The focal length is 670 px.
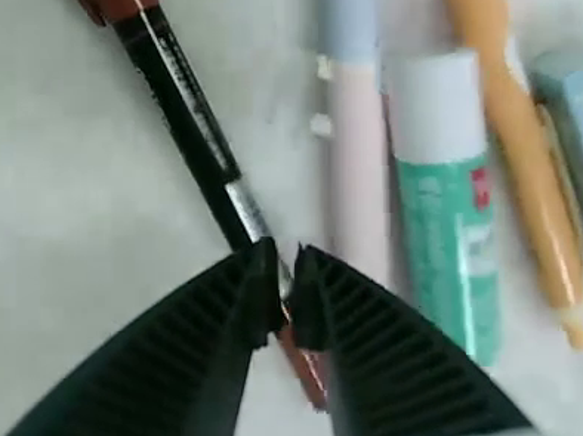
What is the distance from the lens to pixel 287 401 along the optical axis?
0.537 feet

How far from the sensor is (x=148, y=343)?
102 millimetres

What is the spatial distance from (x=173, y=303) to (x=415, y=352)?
1.55 inches

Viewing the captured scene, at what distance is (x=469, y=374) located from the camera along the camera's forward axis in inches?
3.80

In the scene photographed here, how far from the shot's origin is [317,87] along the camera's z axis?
145mm

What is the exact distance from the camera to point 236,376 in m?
0.11

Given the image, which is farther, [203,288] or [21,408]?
[21,408]

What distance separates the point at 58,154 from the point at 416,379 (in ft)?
0.31

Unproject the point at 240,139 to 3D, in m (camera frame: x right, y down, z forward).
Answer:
(-0.011, -0.017, 0.147)

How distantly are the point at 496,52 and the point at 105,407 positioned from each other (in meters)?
0.10

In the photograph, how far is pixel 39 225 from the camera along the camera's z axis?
15.3cm

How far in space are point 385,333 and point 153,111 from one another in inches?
2.89

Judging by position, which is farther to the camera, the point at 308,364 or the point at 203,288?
the point at 308,364

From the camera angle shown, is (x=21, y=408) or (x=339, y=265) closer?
(x=339, y=265)

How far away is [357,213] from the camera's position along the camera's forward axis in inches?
5.82

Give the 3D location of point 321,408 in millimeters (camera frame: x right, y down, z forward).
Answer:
(7, 45, 162)

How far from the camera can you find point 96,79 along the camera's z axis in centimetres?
14.4

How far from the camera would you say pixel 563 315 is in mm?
154

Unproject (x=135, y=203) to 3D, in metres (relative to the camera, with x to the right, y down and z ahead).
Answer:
(-0.035, -0.003, 0.151)

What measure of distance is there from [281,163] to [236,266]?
0.109 ft

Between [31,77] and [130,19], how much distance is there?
0.085 ft
